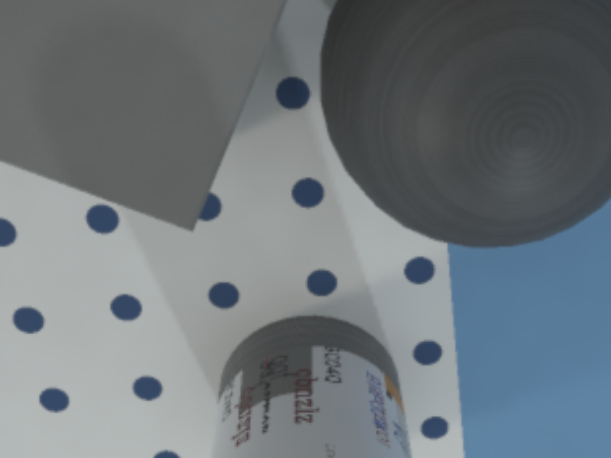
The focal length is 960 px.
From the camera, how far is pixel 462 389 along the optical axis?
261 mm

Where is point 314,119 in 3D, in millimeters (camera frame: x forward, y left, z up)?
(227, -2, 26)

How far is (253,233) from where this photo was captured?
240 mm

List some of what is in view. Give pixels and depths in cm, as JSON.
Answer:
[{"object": "ball", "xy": [491, 72], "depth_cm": 15.5}]

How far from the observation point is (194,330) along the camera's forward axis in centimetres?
25.2

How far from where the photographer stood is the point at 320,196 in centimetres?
23.5

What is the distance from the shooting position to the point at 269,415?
0.703 feet

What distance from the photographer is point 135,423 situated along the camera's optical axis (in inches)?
10.41

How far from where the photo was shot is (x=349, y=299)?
0.813 ft

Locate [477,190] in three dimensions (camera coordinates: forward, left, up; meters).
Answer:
(0.165, -0.030, 0.007)

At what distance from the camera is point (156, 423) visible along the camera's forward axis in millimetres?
265
